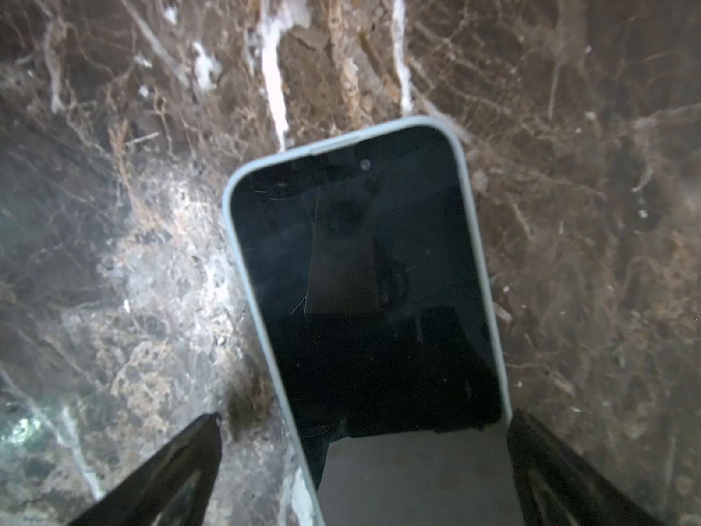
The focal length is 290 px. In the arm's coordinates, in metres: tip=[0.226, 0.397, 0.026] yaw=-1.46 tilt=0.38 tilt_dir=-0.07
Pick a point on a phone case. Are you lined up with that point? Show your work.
Phone case: pixel (391, 126)
Where the gripper would land: (358, 407)
Offset right in the picture: about 0.011 m
Offset up in the picture: about 0.089 m
Picture right, in the arm's axes = (cos(yaw), sin(yaw)) = (cos(-1.46), sin(-1.46)) = (0.111, -0.994)
Picture up, in the arm's axes = (-sin(yaw), cos(yaw)) = (0.994, 0.111)
Move = offset right * picture right + offset up * picture up = 0.011 * (0.111, -0.994) + 0.089 * (0.994, 0.111) = (0.090, -0.001) m
New position = tip + move = (0.226, 0.397) + (0.090, -0.001) = (0.316, 0.396) m
Distance to move = sqrt(0.090^2 + (-0.001)^2) = 0.090 m
Lined up (within 0.02 m)? 0.090 >= 0.02, so no
